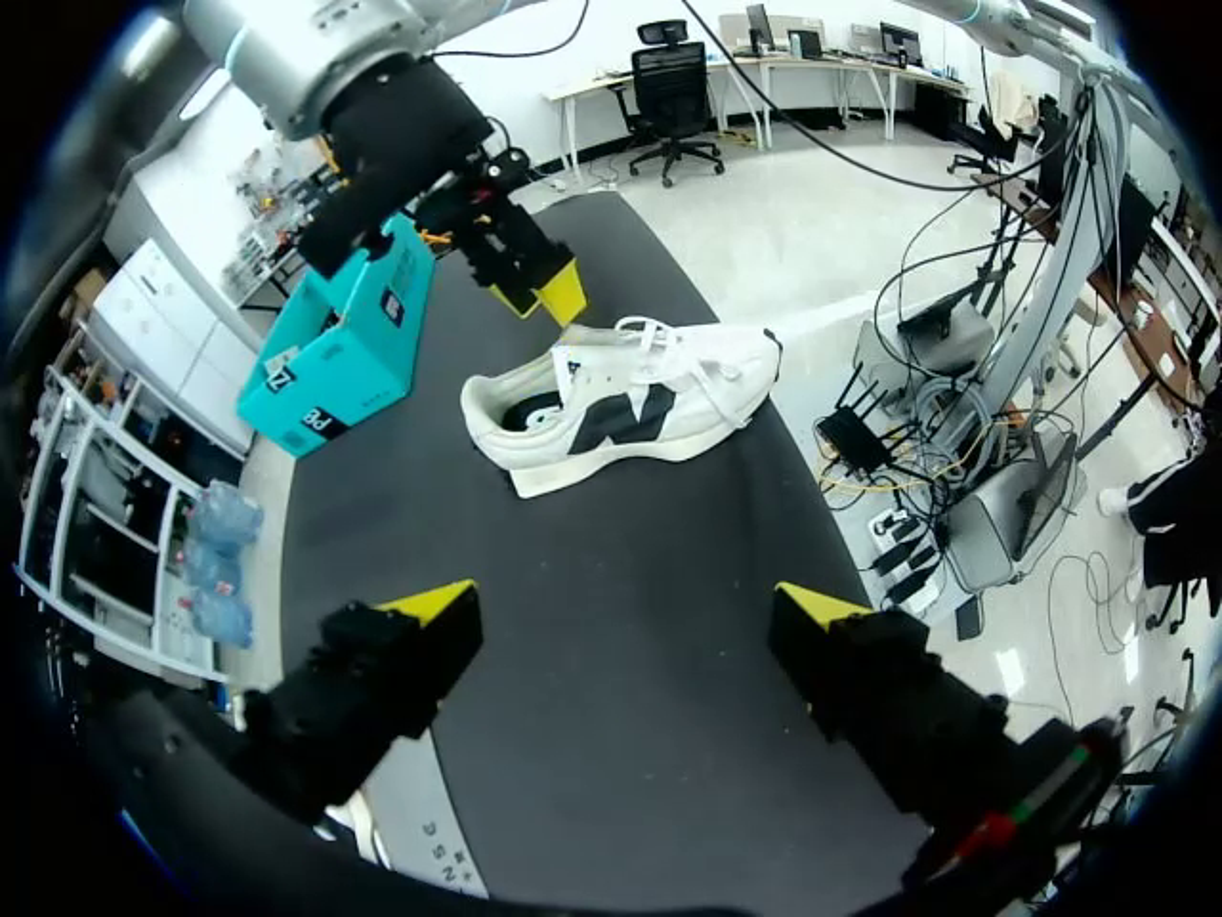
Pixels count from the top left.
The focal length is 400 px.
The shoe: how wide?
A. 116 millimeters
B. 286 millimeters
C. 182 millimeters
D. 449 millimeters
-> A
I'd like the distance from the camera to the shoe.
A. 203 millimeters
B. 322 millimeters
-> B
